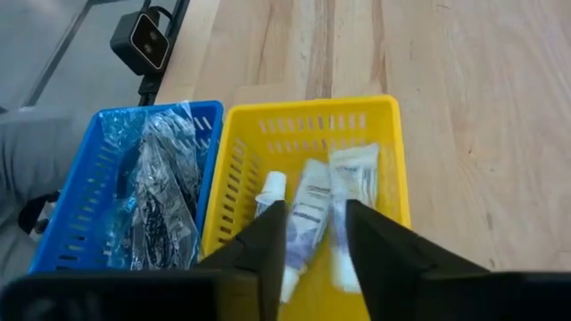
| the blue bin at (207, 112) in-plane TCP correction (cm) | left by 6.7, then up by 1.6 |
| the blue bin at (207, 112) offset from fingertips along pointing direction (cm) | 11.1 |
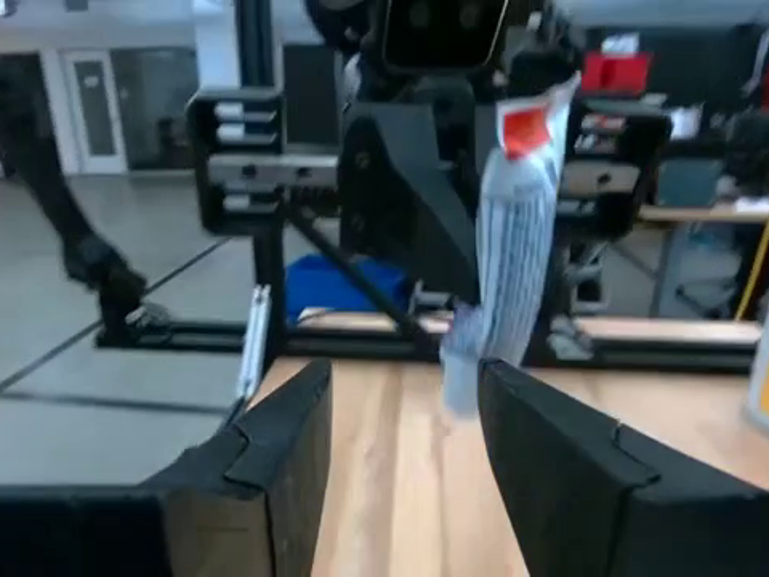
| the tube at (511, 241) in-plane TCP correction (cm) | right by 2.8, then up by 2.3 |
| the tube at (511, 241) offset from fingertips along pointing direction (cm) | 2.7 |
